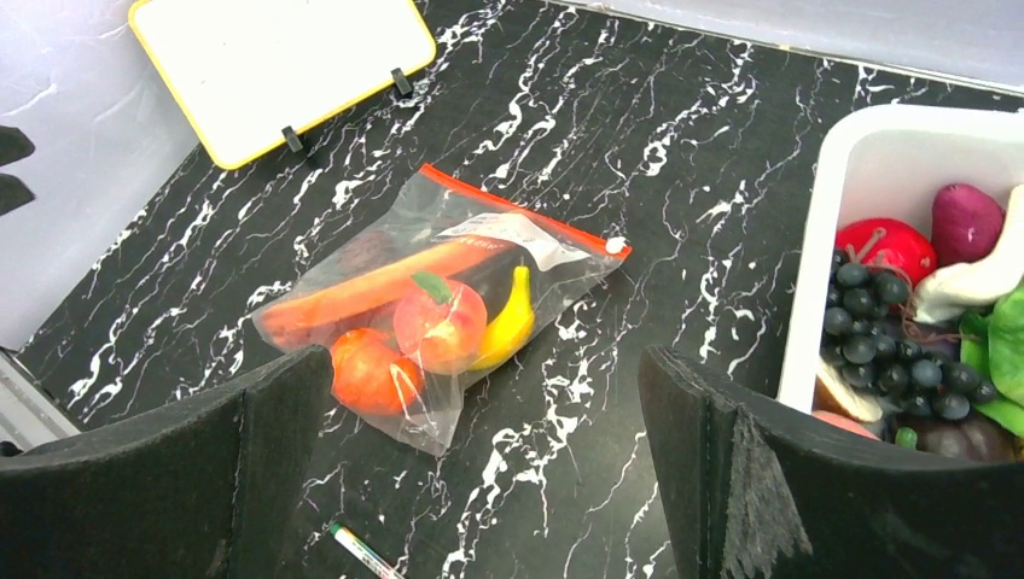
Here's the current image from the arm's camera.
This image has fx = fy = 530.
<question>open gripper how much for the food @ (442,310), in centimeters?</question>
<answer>About 7.0 cm</answer>
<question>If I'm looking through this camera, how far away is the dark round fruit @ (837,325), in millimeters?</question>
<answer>About 343 mm</answer>
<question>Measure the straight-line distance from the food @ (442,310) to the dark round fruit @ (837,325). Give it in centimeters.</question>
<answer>About 27.1 cm</answer>
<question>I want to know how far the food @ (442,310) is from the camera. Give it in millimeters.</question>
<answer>About 390 mm</answer>
